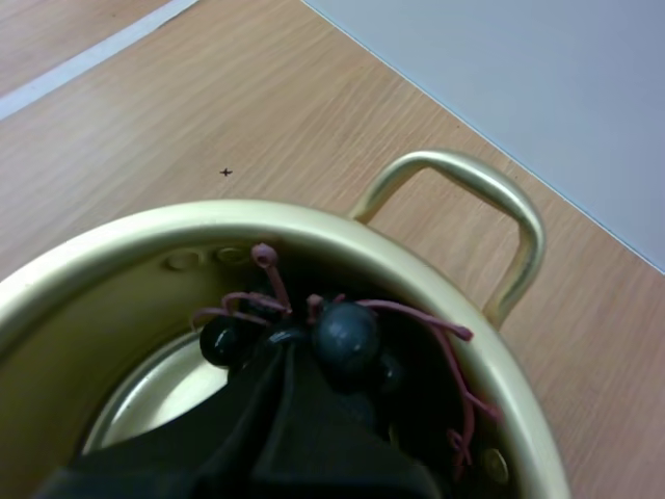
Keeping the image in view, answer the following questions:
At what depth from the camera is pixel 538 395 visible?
17.6 centimetres

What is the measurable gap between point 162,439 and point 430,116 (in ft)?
0.70

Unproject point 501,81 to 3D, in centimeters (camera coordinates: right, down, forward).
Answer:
(10.1, -10.4, 24.2)

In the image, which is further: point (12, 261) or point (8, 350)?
point (12, 261)

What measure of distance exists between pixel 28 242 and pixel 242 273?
0.386 ft

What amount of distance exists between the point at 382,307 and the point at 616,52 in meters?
0.27

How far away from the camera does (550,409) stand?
0.17 m

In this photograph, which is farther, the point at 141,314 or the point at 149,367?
the point at 149,367

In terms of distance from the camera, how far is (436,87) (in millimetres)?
235

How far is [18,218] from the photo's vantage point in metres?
0.18

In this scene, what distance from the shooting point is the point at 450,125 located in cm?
22.5

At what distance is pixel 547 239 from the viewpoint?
0.21 metres

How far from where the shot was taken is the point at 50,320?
0.351ft

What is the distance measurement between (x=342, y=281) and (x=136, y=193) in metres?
0.13

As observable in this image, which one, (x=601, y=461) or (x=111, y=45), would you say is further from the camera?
(x=111, y=45)

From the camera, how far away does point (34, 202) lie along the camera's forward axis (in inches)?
7.27

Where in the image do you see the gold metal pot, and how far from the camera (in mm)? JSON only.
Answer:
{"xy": [124, 235], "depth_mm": 111}

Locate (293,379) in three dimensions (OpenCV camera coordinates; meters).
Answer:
(-0.009, 0.028, 0.090)
